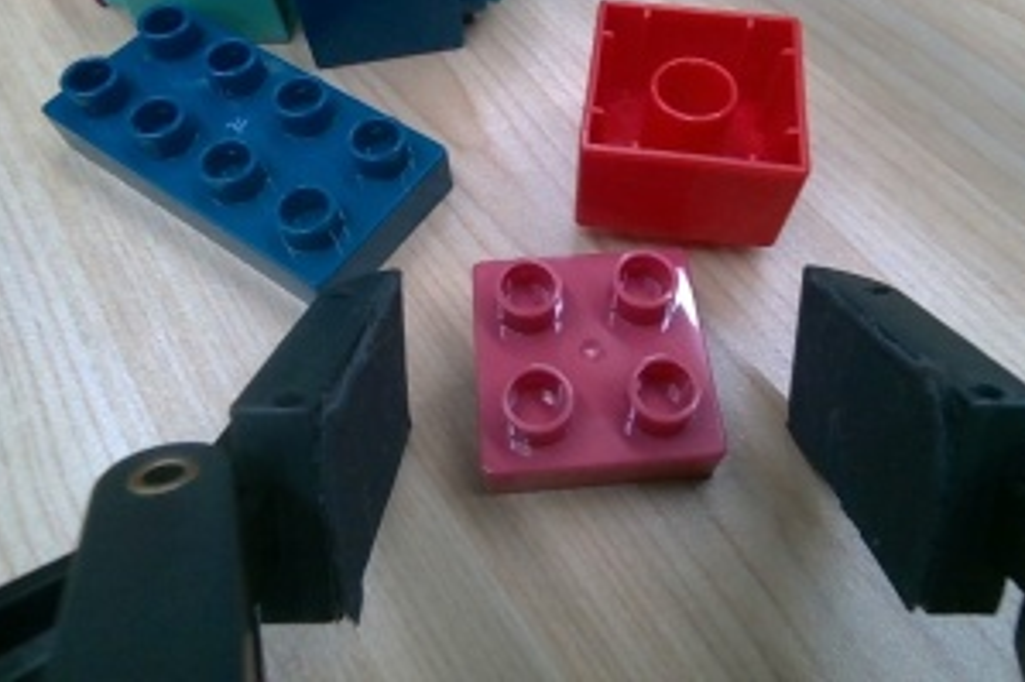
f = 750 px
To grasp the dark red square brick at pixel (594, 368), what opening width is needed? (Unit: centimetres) Somewhere near 3.1 centimetres.
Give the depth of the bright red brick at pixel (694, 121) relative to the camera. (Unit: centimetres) Maybe 10.7 centimetres.
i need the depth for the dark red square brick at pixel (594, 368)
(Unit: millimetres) 101 millimetres or so.
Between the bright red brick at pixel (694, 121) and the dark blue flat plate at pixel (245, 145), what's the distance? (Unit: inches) roughly 2.7 inches
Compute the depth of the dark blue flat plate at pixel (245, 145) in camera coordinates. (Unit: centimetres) About 11.6 centimetres from the camera.
